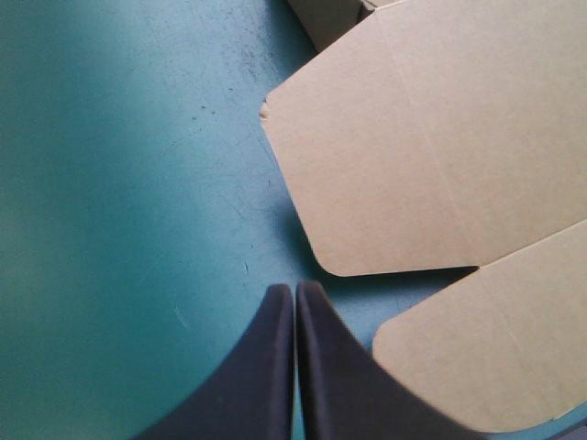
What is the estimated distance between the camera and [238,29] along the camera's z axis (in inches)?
17.04

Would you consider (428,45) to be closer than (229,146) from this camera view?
Yes

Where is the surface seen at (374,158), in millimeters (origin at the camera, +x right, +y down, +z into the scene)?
(49, -23, 264)

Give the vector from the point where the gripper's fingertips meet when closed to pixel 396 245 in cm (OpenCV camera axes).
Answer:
(6.0, -0.4, 14.2)

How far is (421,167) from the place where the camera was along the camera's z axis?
10.31 inches

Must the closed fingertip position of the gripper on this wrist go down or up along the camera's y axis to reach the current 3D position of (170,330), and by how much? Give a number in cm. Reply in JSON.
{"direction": "down", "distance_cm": 5.8}

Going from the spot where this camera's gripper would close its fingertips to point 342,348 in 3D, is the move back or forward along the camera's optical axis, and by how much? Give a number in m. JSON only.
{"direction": "back", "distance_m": 0.037}

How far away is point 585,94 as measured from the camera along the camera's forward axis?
0.870ft

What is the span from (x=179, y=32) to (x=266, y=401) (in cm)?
41.9

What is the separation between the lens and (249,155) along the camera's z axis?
370mm

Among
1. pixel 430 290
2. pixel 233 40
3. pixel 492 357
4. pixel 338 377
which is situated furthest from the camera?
pixel 233 40

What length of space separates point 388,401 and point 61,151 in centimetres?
36.4

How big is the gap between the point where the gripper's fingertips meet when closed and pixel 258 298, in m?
0.202

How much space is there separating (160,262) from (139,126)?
0.123 metres

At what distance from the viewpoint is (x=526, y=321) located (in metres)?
0.247

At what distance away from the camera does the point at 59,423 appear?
0.279 meters

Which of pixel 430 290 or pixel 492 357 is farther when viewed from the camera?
pixel 430 290

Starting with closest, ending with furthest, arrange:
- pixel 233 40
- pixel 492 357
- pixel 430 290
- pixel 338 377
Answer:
pixel 338 377
pixel 492 357
pixel 430 290
pixel 233 40

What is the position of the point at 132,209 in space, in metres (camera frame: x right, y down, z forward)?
(-0.119, 0.009, 0.344)

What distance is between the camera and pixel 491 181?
0.852ft

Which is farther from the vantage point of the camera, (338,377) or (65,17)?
(65,17)

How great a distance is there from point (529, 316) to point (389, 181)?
0.104m

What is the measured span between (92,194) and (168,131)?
7.8cm

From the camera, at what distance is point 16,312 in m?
0.308

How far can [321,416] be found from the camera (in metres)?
0.063

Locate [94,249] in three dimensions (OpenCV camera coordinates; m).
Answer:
(-0.141, 0.038, 0.329)

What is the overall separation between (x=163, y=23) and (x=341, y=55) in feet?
0.774
